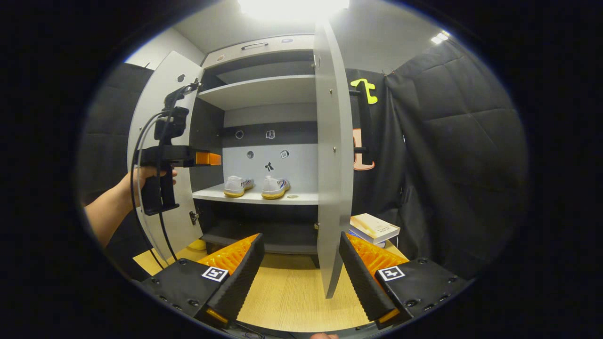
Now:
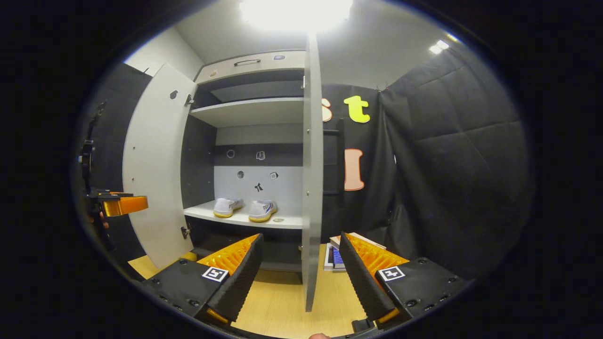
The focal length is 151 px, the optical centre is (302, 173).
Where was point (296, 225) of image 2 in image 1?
[311, 201]
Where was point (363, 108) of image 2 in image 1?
[371, 90]
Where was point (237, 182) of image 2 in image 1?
[247, 163]
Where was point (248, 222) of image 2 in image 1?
[261, 200]
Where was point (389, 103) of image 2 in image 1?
[396, 86]
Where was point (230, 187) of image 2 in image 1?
[240, 168]
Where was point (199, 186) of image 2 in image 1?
[208, 169]
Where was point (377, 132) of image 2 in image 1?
[385, 113]
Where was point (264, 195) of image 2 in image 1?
[275, 174]
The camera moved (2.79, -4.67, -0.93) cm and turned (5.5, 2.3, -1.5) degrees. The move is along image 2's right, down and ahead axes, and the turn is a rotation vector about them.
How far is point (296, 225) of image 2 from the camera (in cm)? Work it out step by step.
In image 1: (311, 201)
Lens distortion: too large to triangulate
Depth by eye ~ 42.7 cm
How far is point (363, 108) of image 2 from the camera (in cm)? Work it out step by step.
In image 1: (371, 90)
Lens distortion: too large to triangulate
Depth by eye ~ 102.3 cm
